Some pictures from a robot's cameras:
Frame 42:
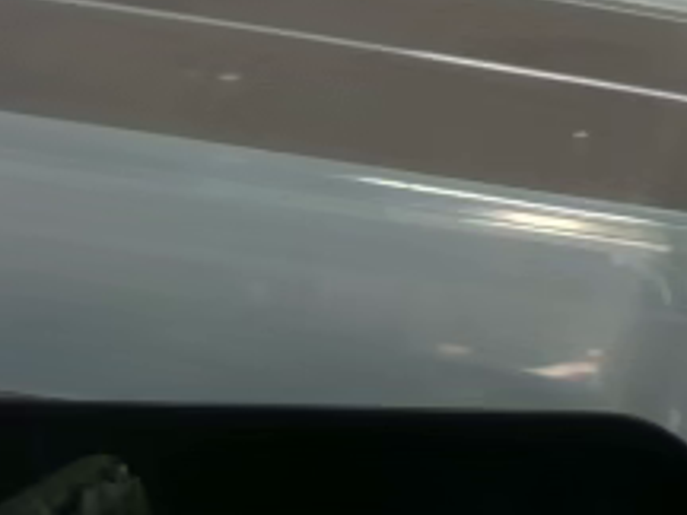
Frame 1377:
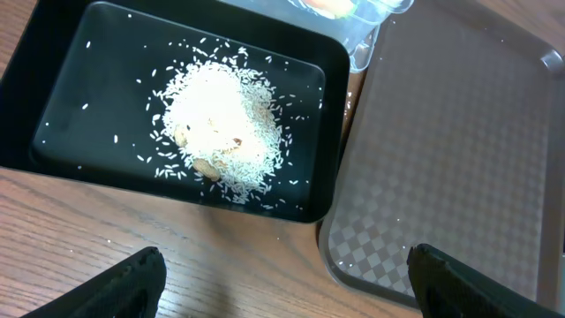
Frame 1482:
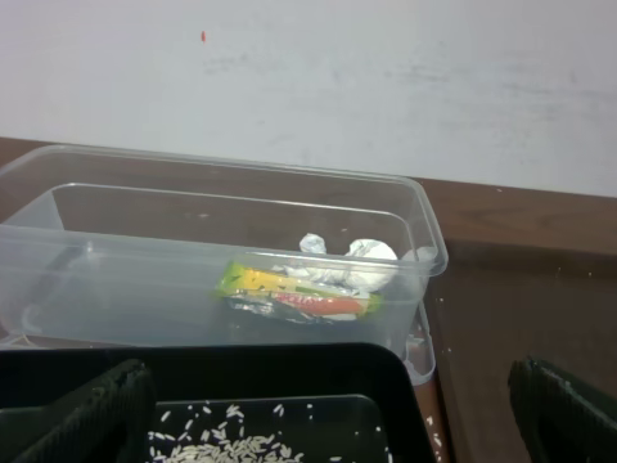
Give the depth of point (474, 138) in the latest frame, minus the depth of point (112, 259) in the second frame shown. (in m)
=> 0.328 meters
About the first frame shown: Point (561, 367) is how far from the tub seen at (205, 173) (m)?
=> 0.107 meters
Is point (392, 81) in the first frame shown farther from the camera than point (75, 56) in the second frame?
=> yes
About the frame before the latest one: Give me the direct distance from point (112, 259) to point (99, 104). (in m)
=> 0.137 meters
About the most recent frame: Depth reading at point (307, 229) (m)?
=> 0.385 meters
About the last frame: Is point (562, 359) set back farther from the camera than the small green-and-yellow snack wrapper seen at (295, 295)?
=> yes
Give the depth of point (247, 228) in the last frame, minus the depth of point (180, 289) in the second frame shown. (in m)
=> 0.152 meters
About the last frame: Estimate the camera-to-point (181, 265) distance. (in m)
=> 0.257 meters
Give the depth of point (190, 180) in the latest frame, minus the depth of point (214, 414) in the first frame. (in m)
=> 0.102 meters
